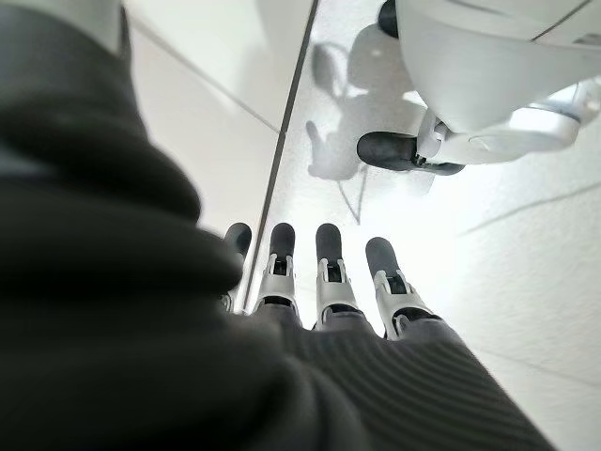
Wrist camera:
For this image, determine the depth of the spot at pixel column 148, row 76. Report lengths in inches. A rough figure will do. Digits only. 9
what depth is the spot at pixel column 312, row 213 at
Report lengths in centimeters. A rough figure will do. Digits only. 56
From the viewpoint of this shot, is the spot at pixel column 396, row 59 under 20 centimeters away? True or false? False
